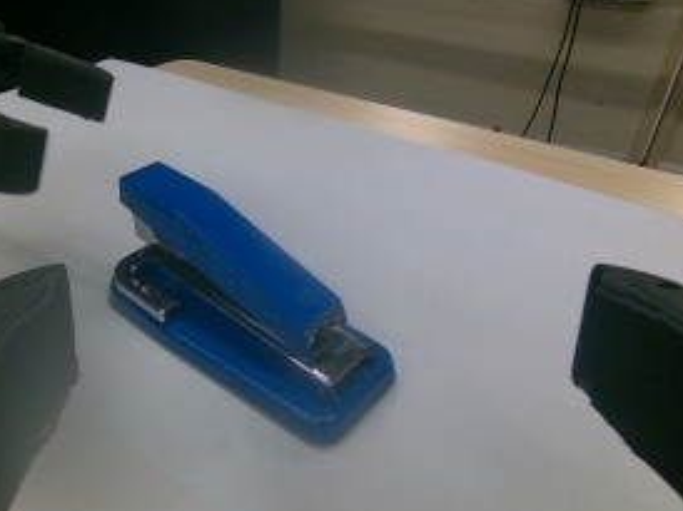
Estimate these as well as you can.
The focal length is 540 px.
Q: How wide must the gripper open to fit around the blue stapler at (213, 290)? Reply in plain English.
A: Roughly 6 centimeters.
